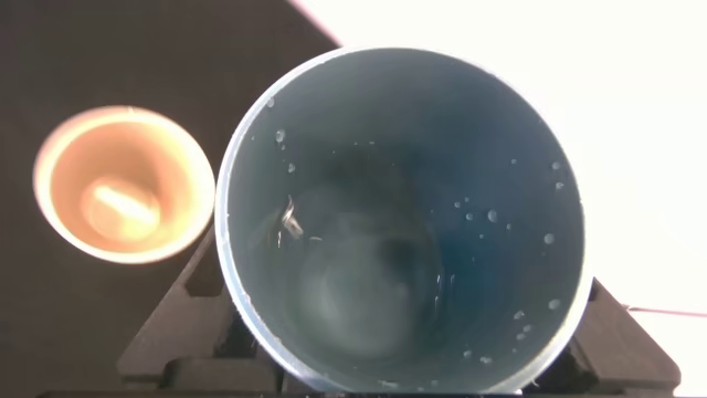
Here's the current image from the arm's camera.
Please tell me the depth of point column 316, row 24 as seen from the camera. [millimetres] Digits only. 408
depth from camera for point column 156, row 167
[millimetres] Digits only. 254
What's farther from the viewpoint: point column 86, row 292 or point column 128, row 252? point column 86, row 292
